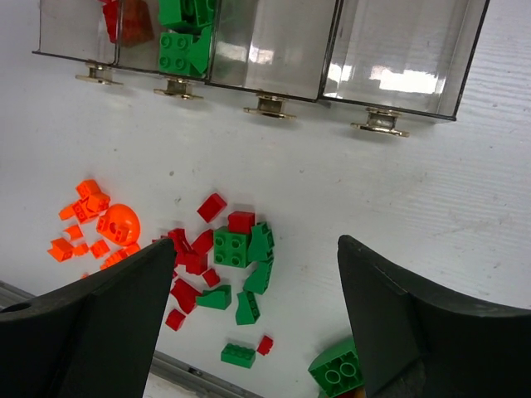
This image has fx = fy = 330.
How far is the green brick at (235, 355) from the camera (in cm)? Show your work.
True span ≈ 3.2 cm
Endpoints: (222, 351), (253, 360)
Span in pixels = √((253 - 222)² + (360 - 351)²) = 32 px
Depth = focal length · true span / span in pixels = 330 · 3.2 / 32 = 33.0 cm
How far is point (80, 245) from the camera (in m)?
0.371
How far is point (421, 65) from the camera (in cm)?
23.6
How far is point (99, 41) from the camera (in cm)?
31.7
